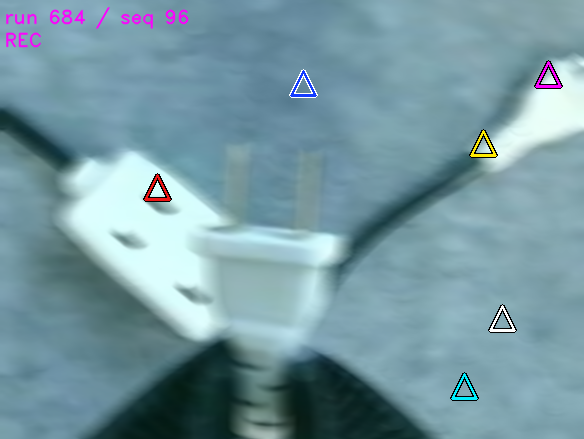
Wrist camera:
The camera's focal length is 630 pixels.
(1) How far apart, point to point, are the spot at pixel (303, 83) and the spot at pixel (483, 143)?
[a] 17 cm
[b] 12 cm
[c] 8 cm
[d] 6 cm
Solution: d
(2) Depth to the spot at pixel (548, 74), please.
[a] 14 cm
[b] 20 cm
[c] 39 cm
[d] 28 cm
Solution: b
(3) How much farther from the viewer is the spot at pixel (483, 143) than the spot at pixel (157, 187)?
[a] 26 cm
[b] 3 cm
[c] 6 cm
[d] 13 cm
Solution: b
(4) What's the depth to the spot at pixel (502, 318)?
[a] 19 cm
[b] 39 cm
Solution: a
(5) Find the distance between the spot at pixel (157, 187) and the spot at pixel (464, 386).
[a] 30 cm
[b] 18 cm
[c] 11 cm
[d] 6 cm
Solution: c
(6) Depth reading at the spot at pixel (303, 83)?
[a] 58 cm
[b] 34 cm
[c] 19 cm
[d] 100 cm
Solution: c
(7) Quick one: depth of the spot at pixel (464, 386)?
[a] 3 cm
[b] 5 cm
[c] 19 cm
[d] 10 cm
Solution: c
